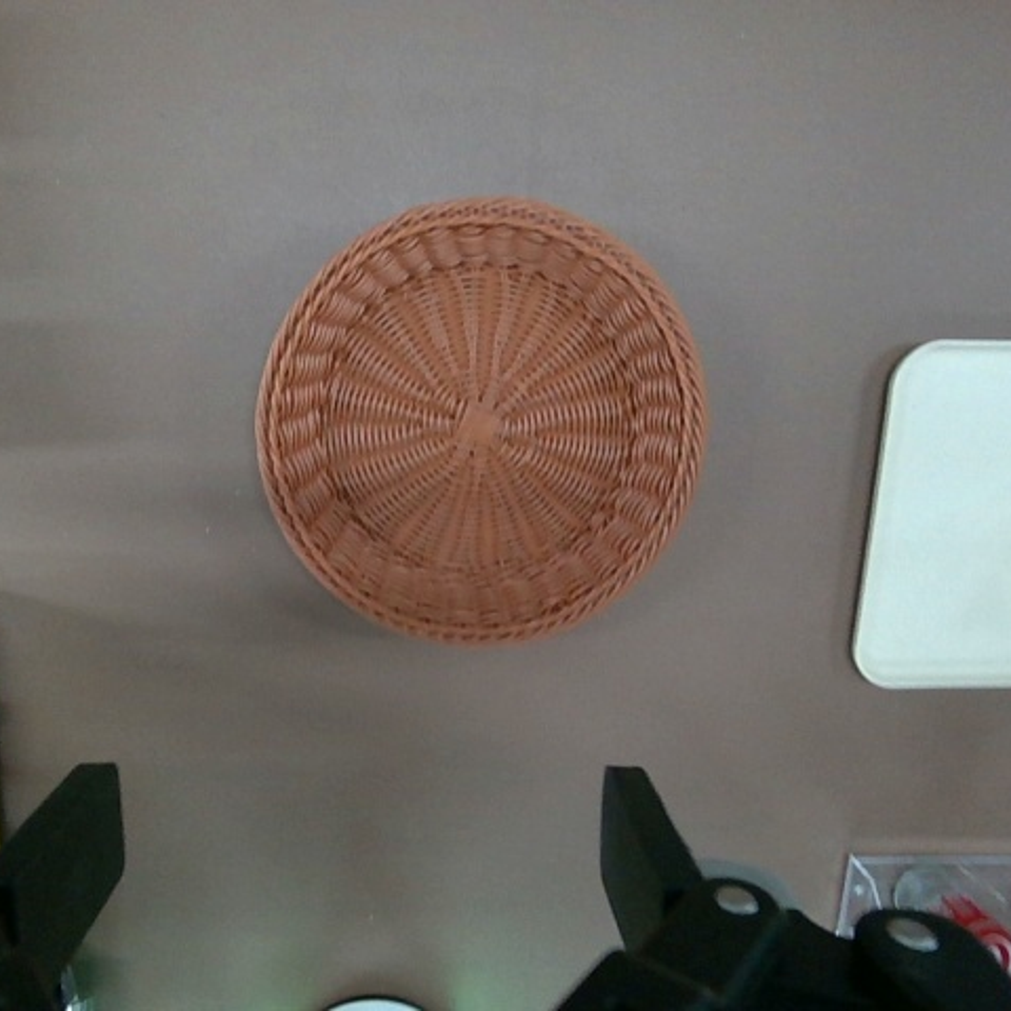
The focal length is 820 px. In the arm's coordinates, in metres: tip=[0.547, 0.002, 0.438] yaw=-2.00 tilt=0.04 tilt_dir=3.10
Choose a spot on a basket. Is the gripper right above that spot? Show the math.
Basket: at (483, 418)
Where the gripper would land: (398, 468)
Offset right in the picture ≈ 0.059 m
Offset up in the picture ≈ 0.035 m
Picture right, in the arm's axes = (cos(yaw), sin(yaw)) = (cos(-2.00), sin(-2.00)) = (-0.416, -0.909)
Picture up, in the arm's axes = (-sin(yaw), cos(yaw)) = (0.909, -0.416)
Move = offset right · picture right + offset up · picture up = 0.059 · (-0.416, -0.909) + 0.035 · (0.909, -0.416) = (0.007, -0.068) m
Goal = tip + move = (0.547, 0.002) + (0.007, -0.068) = (0.554, -0.066) m
Length of the move = √(0.007² + (-0.068)²) = 0.068 m
Lined up (within 0.02 m)? 0.068 ≥ 0.02, so no
